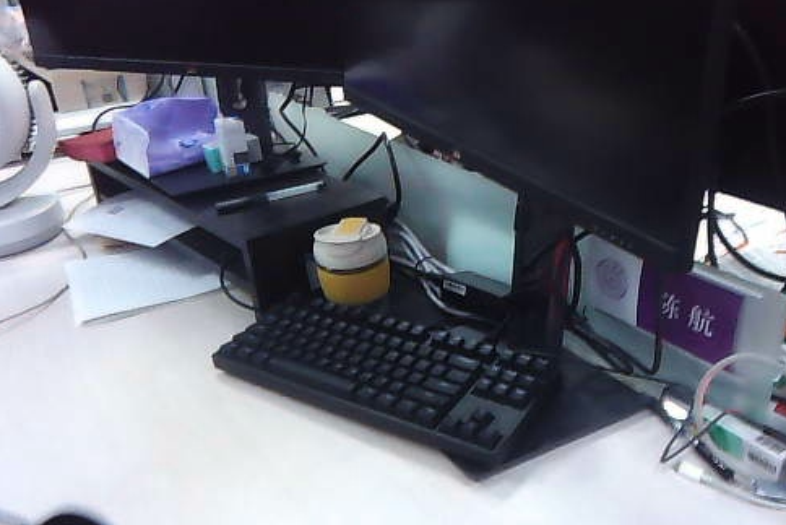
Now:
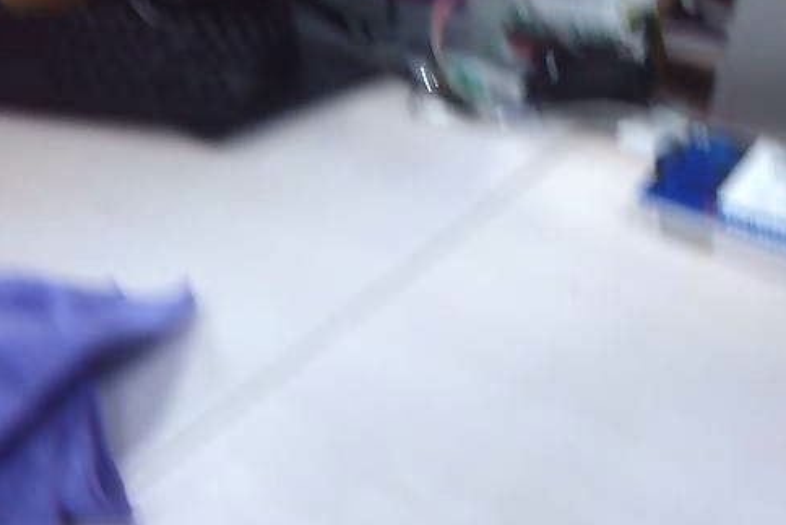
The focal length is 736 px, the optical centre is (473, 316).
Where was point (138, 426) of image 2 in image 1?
out of view
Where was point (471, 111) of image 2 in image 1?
[726, 469]
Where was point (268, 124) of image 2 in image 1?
[525, 453]
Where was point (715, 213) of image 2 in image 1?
out of view
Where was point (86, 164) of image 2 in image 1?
[367, 482]
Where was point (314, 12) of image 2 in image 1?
[581, 336]
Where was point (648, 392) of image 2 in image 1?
out of view
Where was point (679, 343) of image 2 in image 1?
out of view
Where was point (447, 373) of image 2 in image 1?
out of view
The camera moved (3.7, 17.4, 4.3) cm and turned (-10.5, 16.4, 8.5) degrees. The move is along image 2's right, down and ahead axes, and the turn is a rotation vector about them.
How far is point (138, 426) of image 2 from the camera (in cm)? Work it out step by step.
Match in image 1: out of view, so can't triangulate
Estimated depth: about 37.4 cm
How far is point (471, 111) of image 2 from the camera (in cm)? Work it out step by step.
Match in image 1: (726, 469)
Lens distortion: small
Without the rotation = (726, 469) rotated by (10.5, -16.4, -8.5) degrees = (512, 306)
Disparity in y = 306 - 111 = 195 px
Pixels from centre = 306 - 316 = -10 px
Depth = (focal length * move down - pixels from centre * move ahead) / disparity = (736 * 17.4 - (-10) * 4.3) / 195 = (12806.4 - (-43)) / 195 = 12849.4 / 195 = 65.9 cm
